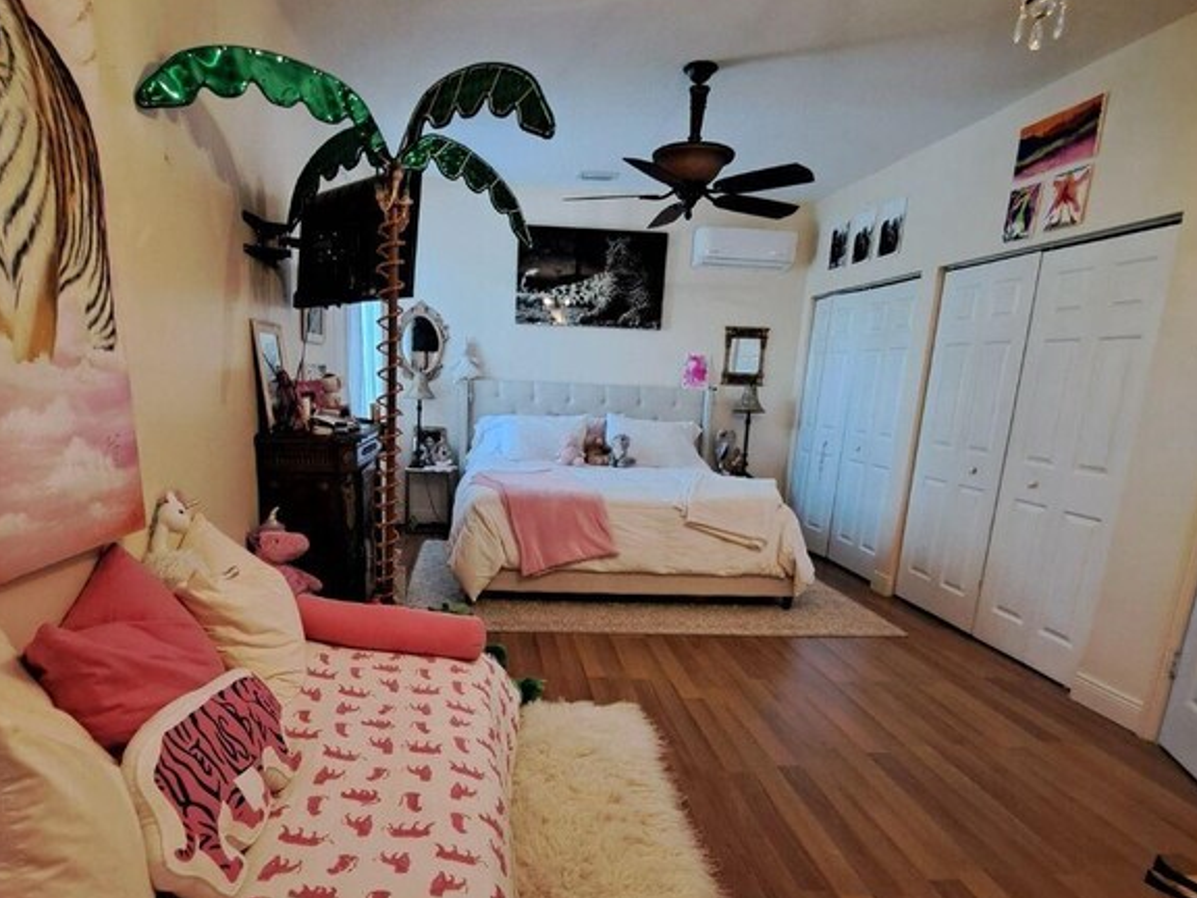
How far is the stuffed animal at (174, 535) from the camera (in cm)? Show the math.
Opposite edges: (176, 493), (171, 587)
Physical size ≈ 23.7 cm
Size in the image = sqrt((176 - 171)^2 + (587 - 493)^2) = 94 px
Focal length ≈ 660 px
Distance = focal length * physical size / size in the image = 660 * 23.7 / 94 = 166.4 cm
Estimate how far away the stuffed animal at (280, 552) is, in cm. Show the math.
Opposite edges: (254, 530), (320, 592)
Physical size ≈ 31.2 cm
Size in the image = sqrt((320 - 254)^2 + (592 - 530)^2) = 91 px
Distance = focal length * physical size / size in the image = 660 * 31.2 / 91 = 226.3 cm
